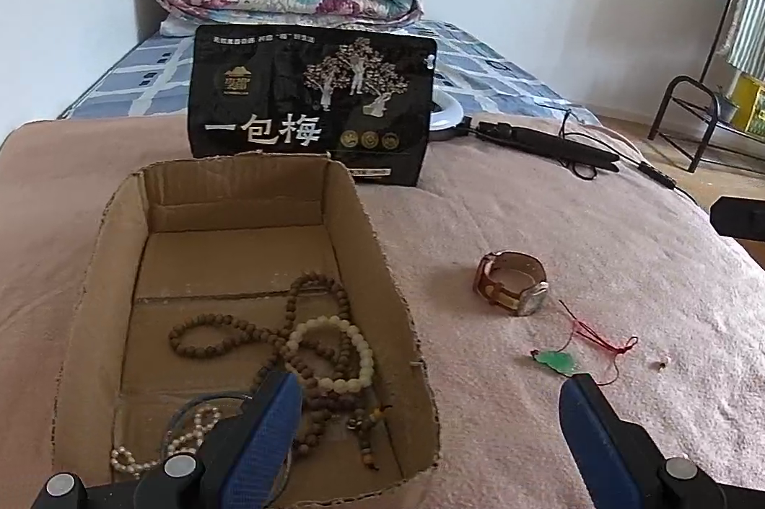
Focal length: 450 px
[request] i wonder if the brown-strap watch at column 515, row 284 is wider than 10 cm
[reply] no
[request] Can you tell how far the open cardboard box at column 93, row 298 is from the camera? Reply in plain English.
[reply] It's about 19.8 cm away.
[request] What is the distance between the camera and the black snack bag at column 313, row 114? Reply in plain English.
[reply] Looks like 39.9 cm.
